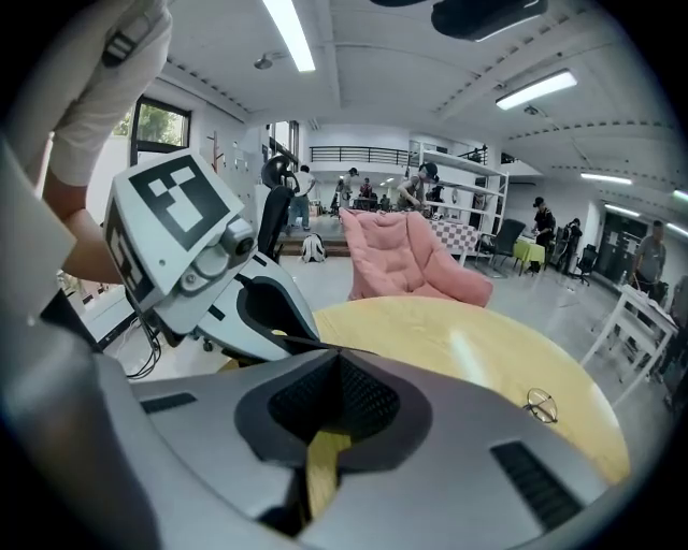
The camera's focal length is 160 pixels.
| point column 398, row 268 depth value | 98.0 cm |
| camera range to the pink cushion | 100.8 cm |
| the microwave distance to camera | microwave not visible |
